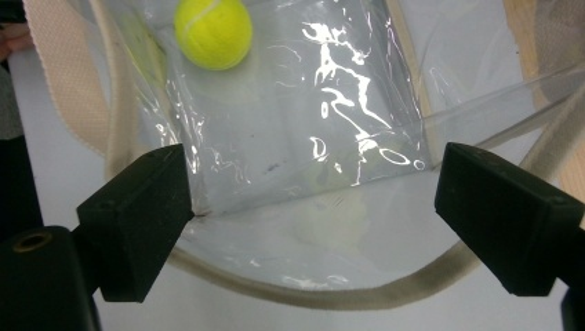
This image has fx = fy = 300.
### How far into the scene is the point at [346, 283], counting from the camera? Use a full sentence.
The distance between the lens and the point at [346, 283] is 283 millimetres.

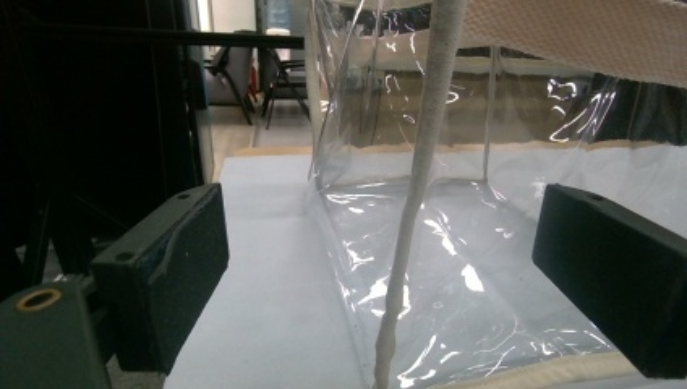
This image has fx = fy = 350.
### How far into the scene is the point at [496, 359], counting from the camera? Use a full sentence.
The distance between the lens and the point at [496, 359] is 201 millimetres.

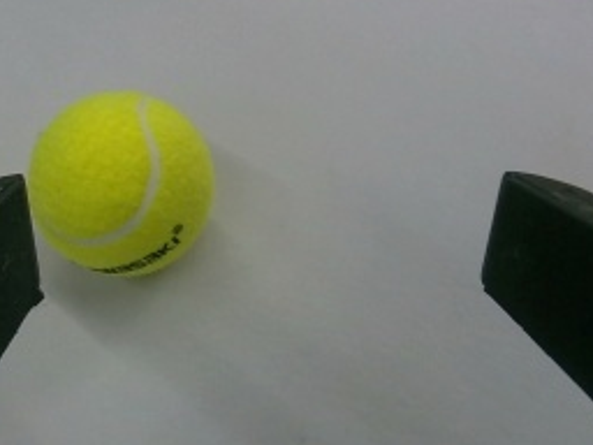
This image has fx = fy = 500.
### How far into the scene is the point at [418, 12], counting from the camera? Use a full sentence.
The distance between the lens and the point at [418, 12] is 312 millimetres.

